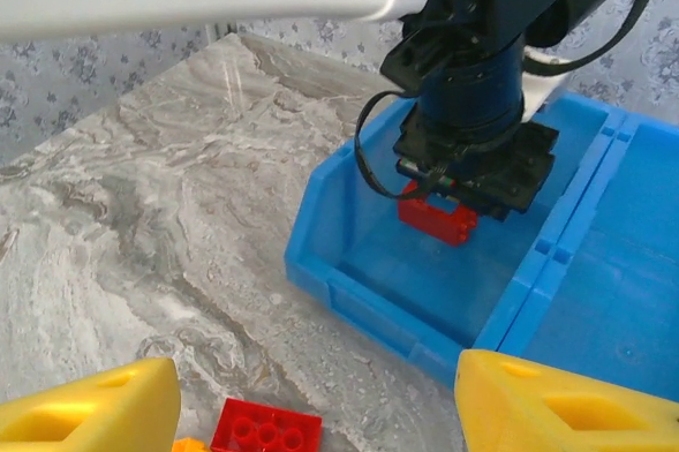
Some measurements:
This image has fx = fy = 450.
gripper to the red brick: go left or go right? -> left
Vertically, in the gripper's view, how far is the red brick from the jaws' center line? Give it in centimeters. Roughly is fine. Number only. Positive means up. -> -18
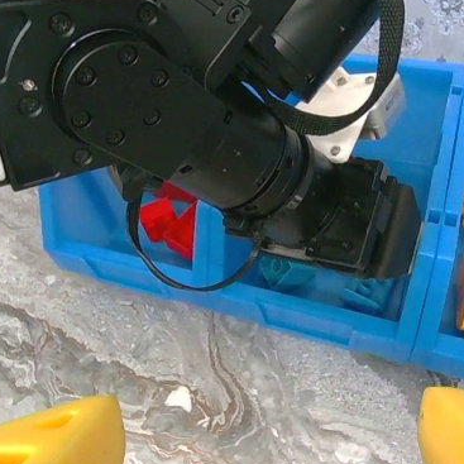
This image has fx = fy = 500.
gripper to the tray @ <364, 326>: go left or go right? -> right
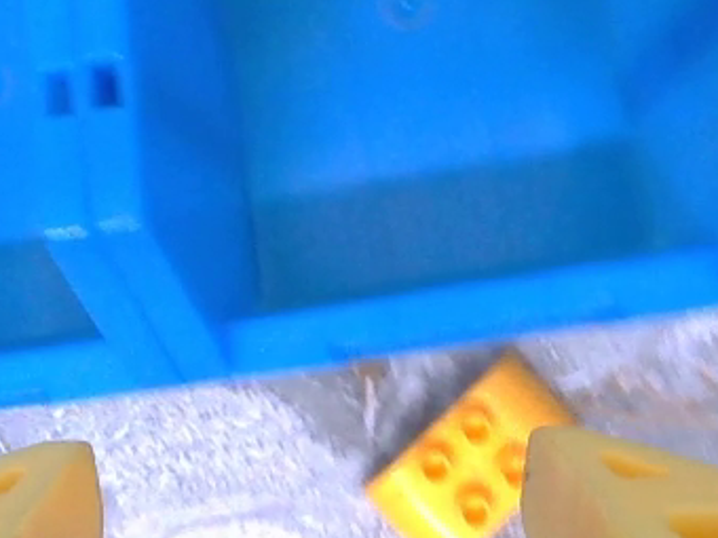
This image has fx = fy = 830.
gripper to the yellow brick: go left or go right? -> right
